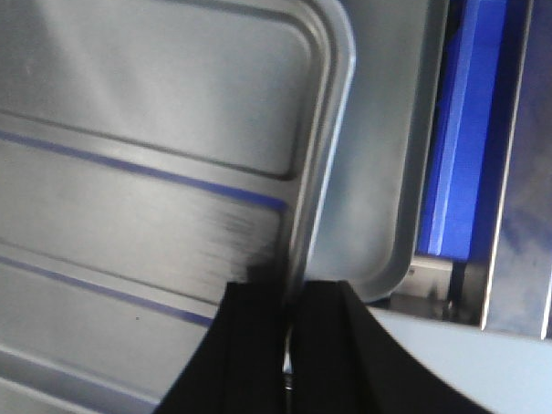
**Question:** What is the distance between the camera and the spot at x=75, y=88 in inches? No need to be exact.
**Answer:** 6

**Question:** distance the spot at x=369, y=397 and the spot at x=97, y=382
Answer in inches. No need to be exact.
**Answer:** 5

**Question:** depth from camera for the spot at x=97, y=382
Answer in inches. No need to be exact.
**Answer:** 7

